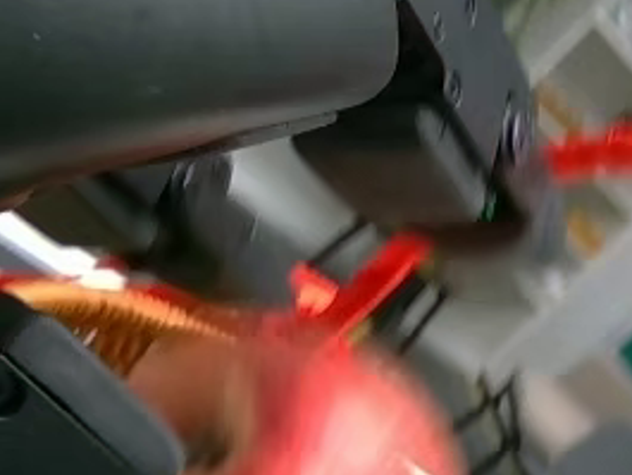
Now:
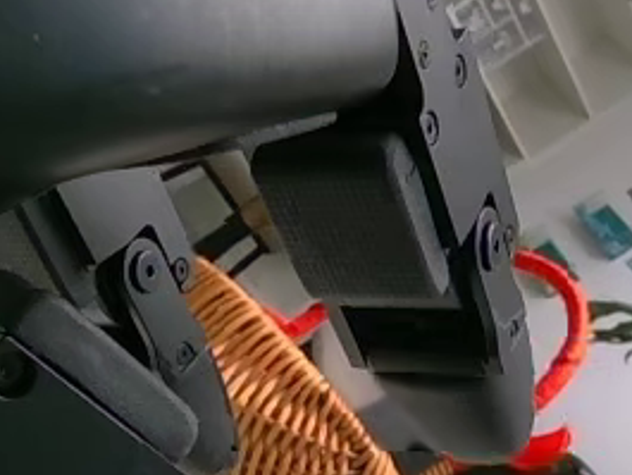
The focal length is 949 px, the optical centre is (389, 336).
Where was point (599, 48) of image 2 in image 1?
out of view
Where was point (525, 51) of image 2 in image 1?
out of view
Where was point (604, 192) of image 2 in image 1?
out of view
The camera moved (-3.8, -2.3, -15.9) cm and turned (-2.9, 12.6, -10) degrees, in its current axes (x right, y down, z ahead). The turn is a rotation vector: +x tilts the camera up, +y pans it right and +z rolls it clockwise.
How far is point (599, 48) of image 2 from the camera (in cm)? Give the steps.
Match in image 1: out of view, so can't triangulate
Depth ≈ 426.5 cm
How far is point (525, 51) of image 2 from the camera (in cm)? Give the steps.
Match in image 1: out of view, so can't triangulate
Depth ≈ 416.3 cm
